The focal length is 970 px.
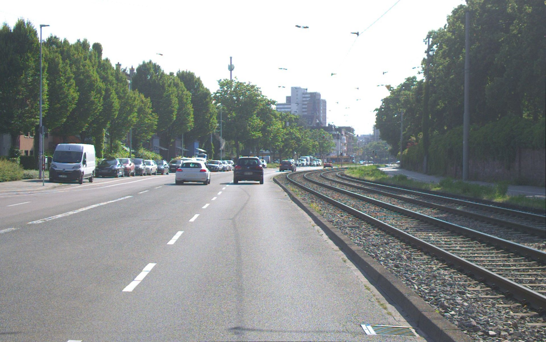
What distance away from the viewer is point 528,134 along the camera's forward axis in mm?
48400

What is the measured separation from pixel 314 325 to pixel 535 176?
40.8m

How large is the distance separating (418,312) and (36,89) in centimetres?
5764

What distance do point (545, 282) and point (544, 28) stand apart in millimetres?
41590

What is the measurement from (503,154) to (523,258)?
38.6 meters

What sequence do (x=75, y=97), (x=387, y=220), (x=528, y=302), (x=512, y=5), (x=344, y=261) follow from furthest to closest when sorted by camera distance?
(x=75, y=97) > (x=512, y=5) > (x=387, y=220) > (x=344, y=261) > (x=528, y=302)

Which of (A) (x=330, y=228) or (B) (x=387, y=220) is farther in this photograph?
(B) (x=387, y=220)

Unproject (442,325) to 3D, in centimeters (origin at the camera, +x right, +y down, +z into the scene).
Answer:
(149, 137, 850)

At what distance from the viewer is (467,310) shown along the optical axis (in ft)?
32.1

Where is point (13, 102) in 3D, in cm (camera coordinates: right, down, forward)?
(-1709, -427, 6461)

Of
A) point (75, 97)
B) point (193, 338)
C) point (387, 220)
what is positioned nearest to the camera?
point (193, 338)

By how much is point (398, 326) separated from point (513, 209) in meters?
20.2

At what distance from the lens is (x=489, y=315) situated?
9296mm

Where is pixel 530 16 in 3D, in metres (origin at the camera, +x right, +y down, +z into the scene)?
(14.77, -8.53, 55.59)

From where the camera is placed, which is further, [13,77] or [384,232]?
[13,77]

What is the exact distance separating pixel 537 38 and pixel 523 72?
12.9 meters

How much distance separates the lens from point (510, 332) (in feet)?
28.3

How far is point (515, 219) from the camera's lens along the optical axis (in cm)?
2670

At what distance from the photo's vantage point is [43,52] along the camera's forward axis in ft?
214

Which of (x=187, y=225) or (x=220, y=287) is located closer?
(x=220, y=287)

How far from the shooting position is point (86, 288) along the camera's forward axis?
11.3m

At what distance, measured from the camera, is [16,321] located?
29.7 ft

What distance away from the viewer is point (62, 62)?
70248mm
